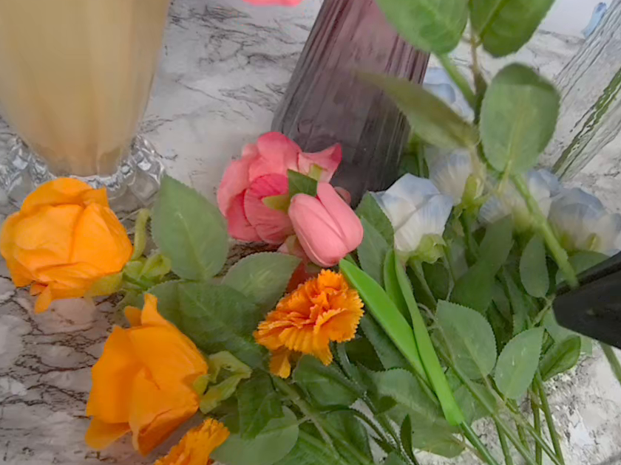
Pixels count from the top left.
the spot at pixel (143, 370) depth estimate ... 27.2 cm
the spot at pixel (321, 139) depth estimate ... 36.3 cm
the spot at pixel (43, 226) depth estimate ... 29.7 cm
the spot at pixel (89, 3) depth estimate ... 23.1 cm
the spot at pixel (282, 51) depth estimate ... 50.0 cm
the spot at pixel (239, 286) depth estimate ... 31.2 cm
